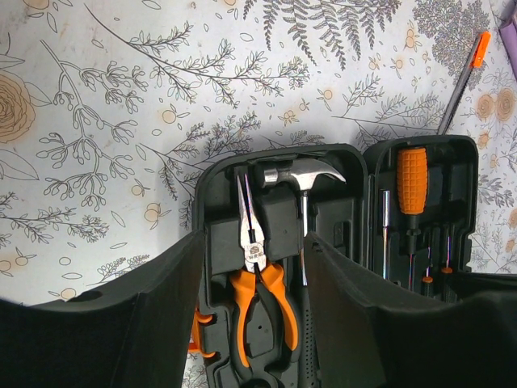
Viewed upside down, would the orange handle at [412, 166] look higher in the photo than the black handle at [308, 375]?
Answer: No
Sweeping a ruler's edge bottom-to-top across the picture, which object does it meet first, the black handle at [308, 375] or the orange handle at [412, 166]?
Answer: The black handle
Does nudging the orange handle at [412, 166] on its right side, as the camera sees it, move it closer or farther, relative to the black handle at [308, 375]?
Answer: Closer
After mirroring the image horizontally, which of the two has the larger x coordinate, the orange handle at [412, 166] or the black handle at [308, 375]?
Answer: The black handle
